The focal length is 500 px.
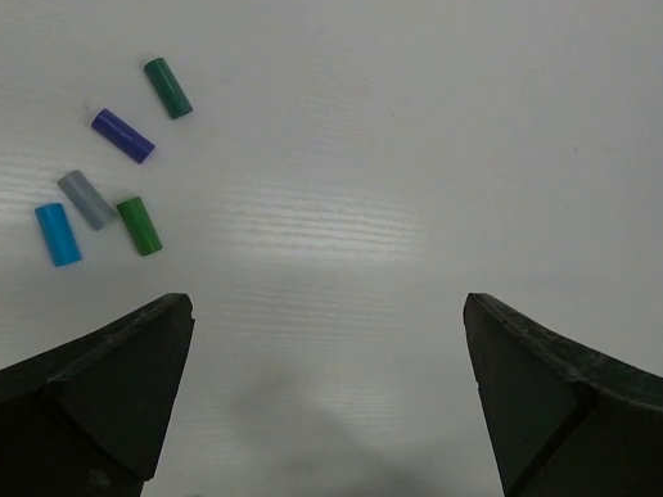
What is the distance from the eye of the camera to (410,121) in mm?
339

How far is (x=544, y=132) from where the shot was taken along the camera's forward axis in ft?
1.296

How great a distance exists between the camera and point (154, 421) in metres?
0.124

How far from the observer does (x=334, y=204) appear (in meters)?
0.316

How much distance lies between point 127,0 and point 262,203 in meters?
0.126

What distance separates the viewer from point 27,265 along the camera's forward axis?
0.245 metres

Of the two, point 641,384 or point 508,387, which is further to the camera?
point 508,387

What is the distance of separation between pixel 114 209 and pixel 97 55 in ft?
0.255

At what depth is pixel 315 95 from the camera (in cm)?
30.7

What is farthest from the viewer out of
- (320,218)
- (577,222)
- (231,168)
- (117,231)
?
(577,222)

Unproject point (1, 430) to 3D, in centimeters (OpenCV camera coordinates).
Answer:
(-4.6, 2.5, 7.1)

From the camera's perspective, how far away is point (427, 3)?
341mm

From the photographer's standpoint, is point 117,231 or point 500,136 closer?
point 117,231

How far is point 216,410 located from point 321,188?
14.5 centimetres

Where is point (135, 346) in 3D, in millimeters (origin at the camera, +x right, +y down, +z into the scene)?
(-44, 22, 114)

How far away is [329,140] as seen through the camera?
313mm

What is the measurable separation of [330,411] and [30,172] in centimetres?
21.6

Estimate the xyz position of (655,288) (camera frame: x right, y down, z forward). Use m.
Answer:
(0.312, 0.038, 0.469)

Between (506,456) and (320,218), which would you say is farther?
(320,218)

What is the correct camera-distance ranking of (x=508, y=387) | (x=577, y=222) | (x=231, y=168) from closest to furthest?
(x=508, y=387) < (x=231, y=168) < (x=577, y=222)

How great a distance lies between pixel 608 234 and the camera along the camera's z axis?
1.425ft

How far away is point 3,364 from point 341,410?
0.621 ft

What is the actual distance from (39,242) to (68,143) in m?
0.051
